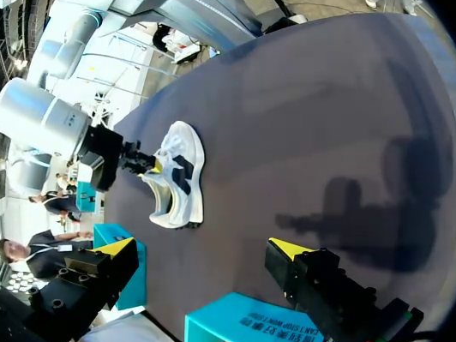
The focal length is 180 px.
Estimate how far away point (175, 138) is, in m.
0.46
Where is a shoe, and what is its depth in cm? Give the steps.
Position in the image: (174, 186)
Opposite edges: (143, 174), (200, 175)
Size in the image = √((200 - 143)² + (175 - 174)²) = 57 px
Physical size ≈ 14.0 cm
Depth = focal length × physical size / size in the image = 180 × 14.0 / 57 = 44.2 cm
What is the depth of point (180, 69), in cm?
211.2
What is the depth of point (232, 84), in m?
0.43
